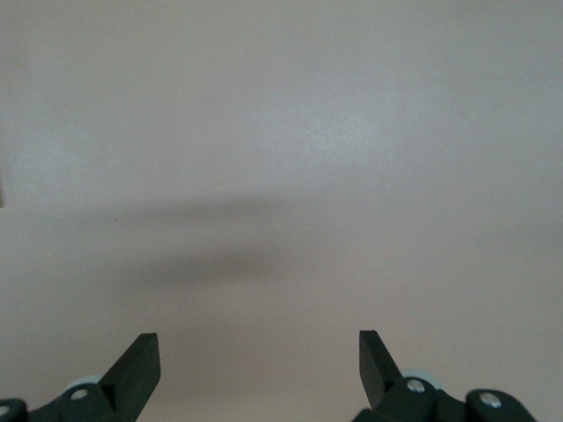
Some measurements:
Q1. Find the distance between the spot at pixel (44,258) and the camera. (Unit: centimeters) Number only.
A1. 55.9

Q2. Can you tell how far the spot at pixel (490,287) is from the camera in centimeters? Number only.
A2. 56.5

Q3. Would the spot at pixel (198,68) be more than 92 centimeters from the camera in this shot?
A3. No.

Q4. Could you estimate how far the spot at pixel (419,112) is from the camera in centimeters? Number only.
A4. 52.1

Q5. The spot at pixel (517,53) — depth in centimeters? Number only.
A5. 50.6

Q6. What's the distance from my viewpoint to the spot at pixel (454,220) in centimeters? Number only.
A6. 54.8

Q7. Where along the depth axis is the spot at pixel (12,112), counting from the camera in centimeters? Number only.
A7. 52.2

